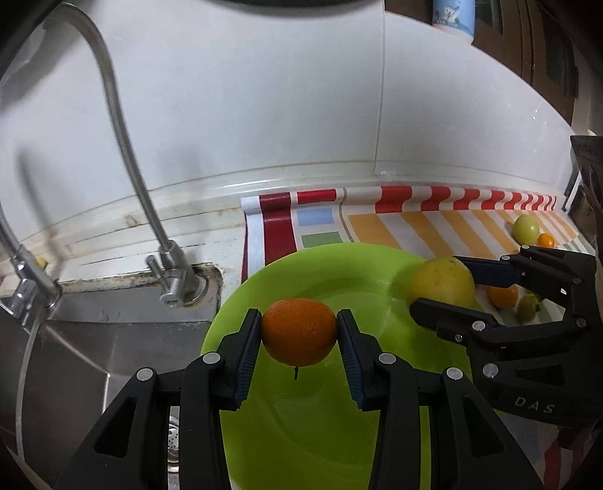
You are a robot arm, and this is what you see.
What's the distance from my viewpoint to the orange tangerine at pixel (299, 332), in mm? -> That's 101 mm.
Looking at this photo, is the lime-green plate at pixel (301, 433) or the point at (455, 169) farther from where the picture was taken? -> The more distant is the point at (455, 169).
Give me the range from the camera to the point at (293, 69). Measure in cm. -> Its depth is about 16.4 cm.
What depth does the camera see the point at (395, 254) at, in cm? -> Roughly 19.7 cm.
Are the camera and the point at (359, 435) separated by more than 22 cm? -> No
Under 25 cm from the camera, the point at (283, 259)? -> Yes
